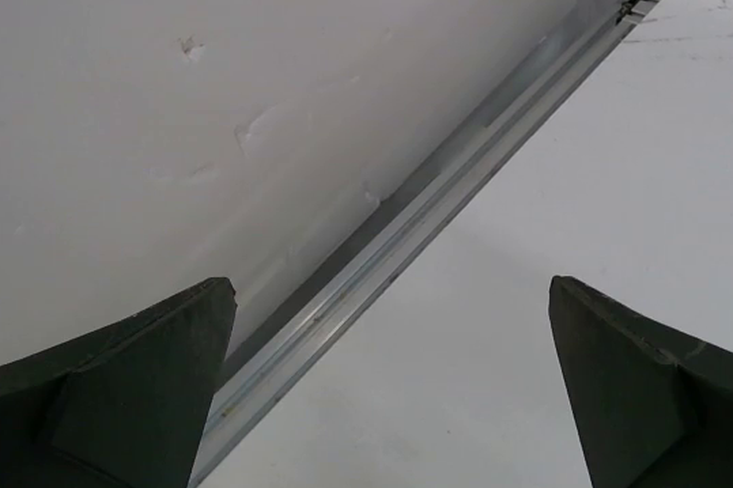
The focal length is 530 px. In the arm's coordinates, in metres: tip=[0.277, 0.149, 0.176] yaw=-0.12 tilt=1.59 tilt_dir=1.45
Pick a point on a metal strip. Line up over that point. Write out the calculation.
Metal strip: at (257, 386)
Where the gripper would land: (434, 467)
Gap right in the image ≈ -0.111 m
Gap up in the image ≈ 0.056 m
Image right, in the arm's axes = (cos(yaw), sin(yaw)) = (cos(-0.12), sin(-0.12)) = (0.993, -0.120)
Image up, in the arm's axes = (-sin(yaw), cos(yaw)) = (0.120, 0.993)
Move = gap right × image right + gap up × image up = -0.111 × (0.993, -0.120) + 0.056 × (0.120, 0.993) = (-0.104, 0.069) m
Goal = tip + move = (0.277, 0.149) + (-0.104, 0.069) = (0.173, 0.218) m
Distance to move = √((-0.104)² + 0.069²) = 0.125 m
Lined up already (within 0.02 m)? 0.125 ≥ 0.02, so no
